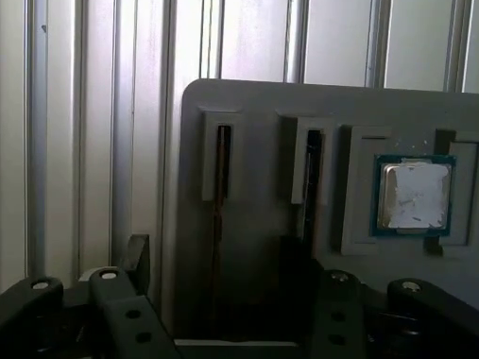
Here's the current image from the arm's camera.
The real width of the square silver CPU chip is roughly 33 millimetres.
The distance between the lens and the square silver CPU chip is 161 millimetres.
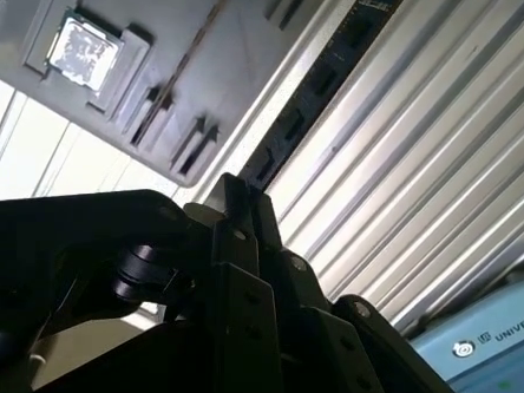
The distance between the lens and the square silver CPU chip is 276 millimetres.
